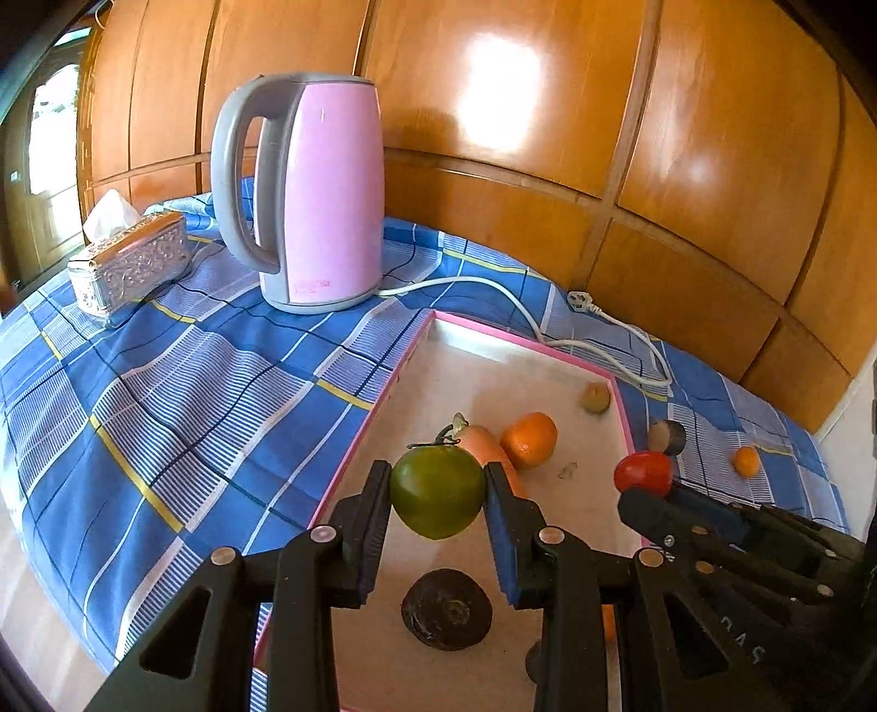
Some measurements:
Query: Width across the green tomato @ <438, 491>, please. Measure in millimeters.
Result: 33
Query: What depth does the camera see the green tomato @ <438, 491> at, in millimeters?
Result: 102
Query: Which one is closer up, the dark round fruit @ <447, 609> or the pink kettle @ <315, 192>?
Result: dark round fruit
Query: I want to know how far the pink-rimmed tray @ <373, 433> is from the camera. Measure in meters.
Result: 0.210
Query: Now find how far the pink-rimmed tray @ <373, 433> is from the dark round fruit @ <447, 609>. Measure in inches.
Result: 4.6
